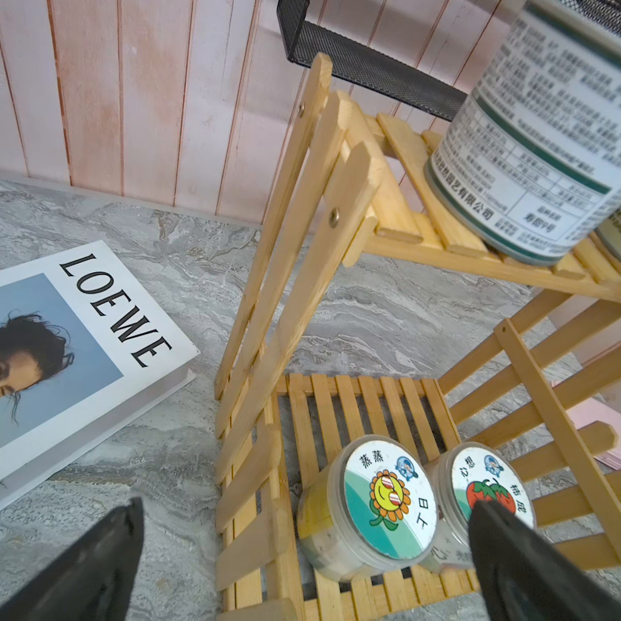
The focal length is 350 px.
Input: How far forward is the sunflower-lidded jar at pixel (368, 516), measured from the fingertips along where the gripper points? No need to be exact.
Output: 3 inches
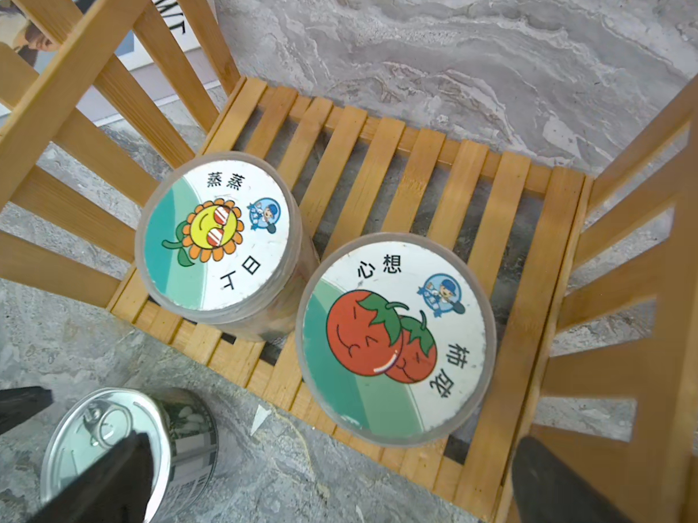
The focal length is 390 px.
Input: How far forward is the sunflower-lidded jar at pixel (224, 254), measured from the fingertips along where the gripper points? No need to be exact.
Output: 4 inches
